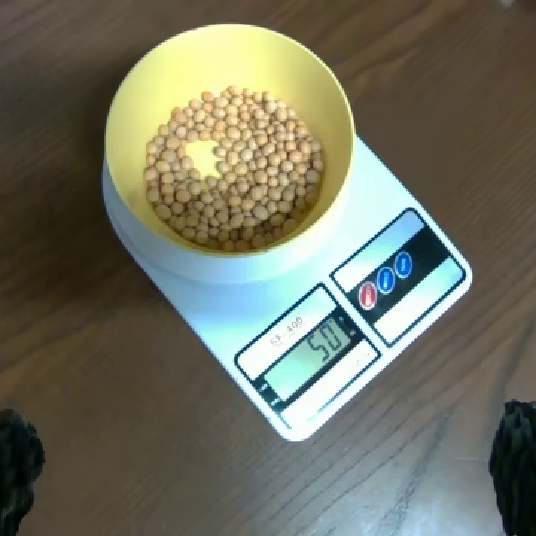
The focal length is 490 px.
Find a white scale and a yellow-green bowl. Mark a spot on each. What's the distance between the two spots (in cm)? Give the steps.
White scale: pixel (305, 329), depth ~ 27.6 cm
Yellow-green bowl: pixel (221, 57), depth ~ 25.5 cm
Difference in the image plane ~ 15.4 cm
Depth difference = 27.6 - 25.5 = 2.1 cm
Distance = sqrt(difference in the image plane**2 + depth difference**2) = sqrt(15.4**2 + 2.1**2) = 15.5 cm
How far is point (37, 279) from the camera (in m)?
0.294
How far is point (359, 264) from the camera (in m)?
0.284
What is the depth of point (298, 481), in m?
0.277
